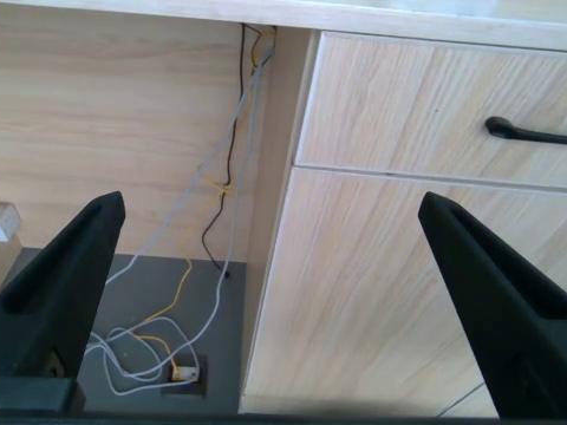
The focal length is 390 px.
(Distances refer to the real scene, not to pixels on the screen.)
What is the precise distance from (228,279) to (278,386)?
50.6cm

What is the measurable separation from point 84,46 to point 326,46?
2.370 feet

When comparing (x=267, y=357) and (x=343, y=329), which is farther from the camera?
(x=267, y=357)

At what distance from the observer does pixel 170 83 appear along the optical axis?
0.87 meters

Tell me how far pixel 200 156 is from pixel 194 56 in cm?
26.0

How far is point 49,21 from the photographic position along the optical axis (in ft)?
2.55

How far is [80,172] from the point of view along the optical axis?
104.3cm

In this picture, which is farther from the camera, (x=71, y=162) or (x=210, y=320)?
(x=210, y=320)

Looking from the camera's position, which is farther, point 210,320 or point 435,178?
point 210,320

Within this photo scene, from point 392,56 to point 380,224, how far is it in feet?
0.61

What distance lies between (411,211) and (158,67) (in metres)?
0.66

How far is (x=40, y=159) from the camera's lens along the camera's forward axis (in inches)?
39.85

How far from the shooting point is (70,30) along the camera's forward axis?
788 millimetres

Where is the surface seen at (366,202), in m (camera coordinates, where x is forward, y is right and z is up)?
(0.409, 0.082, 0.009)

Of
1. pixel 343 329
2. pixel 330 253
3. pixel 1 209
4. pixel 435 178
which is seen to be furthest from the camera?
pixel 1 209

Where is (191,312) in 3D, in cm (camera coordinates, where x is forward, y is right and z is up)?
(117.0, -27.3, -30.0)

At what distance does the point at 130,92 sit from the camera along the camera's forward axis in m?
0.88

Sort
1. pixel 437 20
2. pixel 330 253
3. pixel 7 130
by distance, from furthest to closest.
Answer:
pixel 7 130 → pixel 330 253 → pixel 437 20

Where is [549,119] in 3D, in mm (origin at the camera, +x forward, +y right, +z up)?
(346, 212, 74)

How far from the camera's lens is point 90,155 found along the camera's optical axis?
100.4cm

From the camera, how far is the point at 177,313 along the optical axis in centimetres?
116.2

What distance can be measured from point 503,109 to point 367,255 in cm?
20.6

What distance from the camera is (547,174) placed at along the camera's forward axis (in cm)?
38.9
